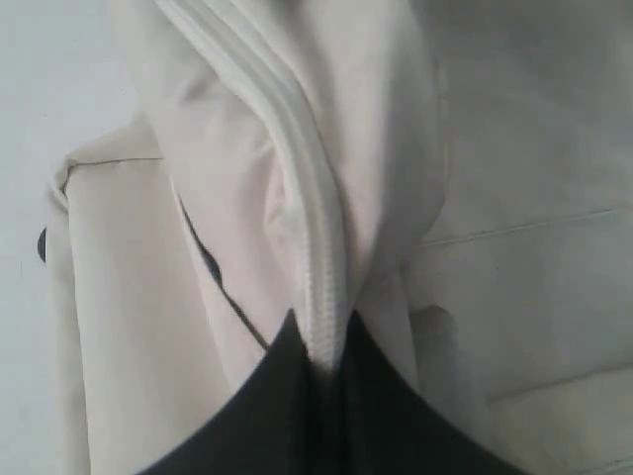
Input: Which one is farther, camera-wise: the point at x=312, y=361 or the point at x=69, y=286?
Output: The point at x=69, y=286, by depth.
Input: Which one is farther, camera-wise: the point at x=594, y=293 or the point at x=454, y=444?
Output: The point at x=594, y=293, by depth.
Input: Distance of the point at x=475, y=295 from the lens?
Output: 22.6 cm.
